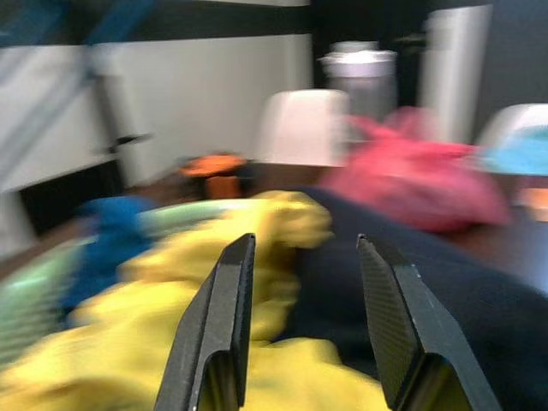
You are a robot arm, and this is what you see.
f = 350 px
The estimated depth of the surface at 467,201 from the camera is 16.7 inches.
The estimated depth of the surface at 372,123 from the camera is 19.8 inches.
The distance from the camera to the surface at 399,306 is 3.0 inches.
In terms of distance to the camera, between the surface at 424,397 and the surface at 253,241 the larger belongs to the surface at 253,241.
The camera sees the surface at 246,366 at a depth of 3.1 inches.
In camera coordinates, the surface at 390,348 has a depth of 3.2 inches.
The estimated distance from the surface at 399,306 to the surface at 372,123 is 18.2 inches.
